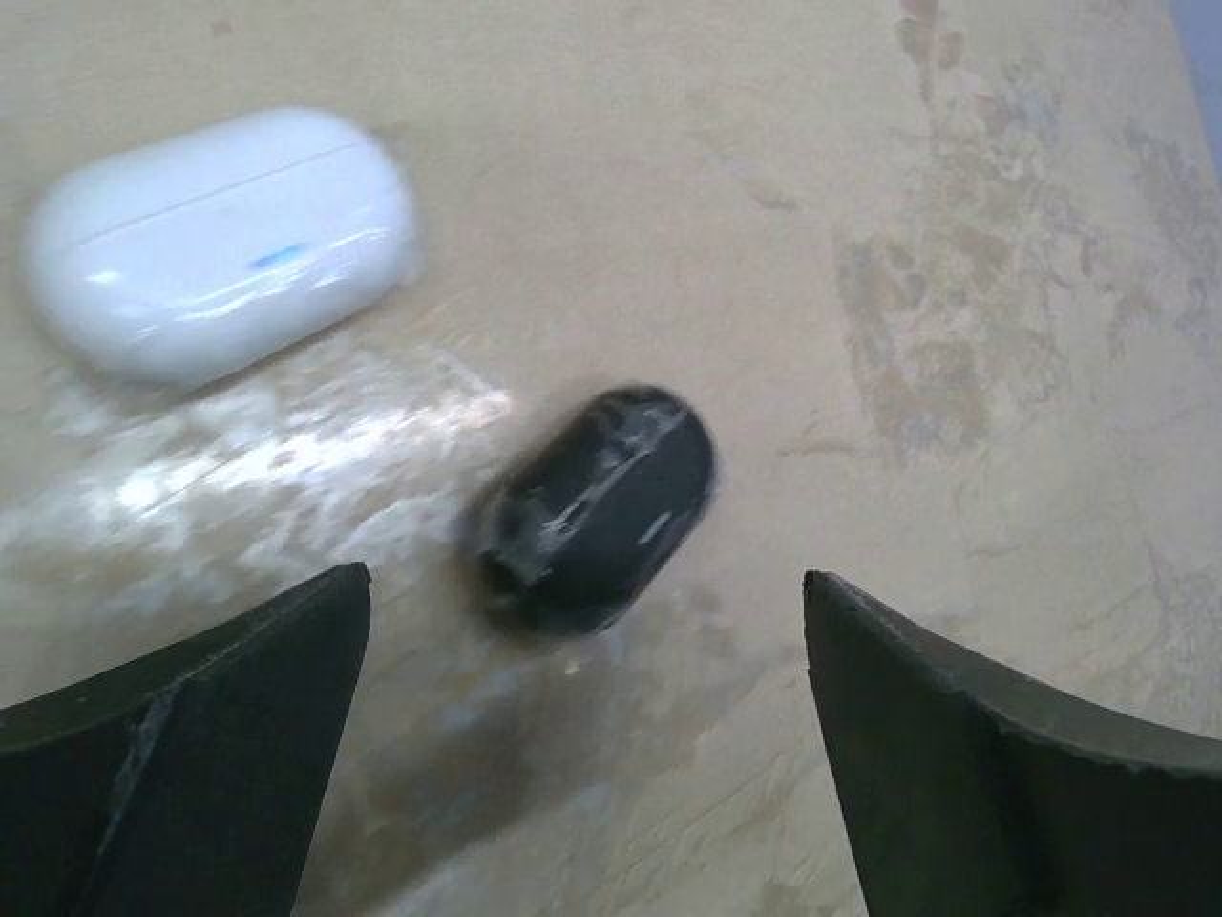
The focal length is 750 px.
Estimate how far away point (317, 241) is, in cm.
13.4
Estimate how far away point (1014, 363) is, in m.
0.302
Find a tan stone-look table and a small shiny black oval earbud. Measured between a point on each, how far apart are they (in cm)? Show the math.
Tan stone-look table: at (995, 230), depth ≈ 30.8 cm
Small shiny black oval earbud: at (594, 507), depth ≈ 15.7 cm
Gap across the image ≈ 19.3 cm
Depth gap = 30.8 − 15.7 = 15.1 cm
Distance = √(gap across the image² + depth gap²) = √(19.3² + 15.1²) = 24.5 cm
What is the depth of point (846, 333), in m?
0.247
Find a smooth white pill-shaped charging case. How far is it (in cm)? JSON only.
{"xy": [222, 237], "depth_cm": 12.5}
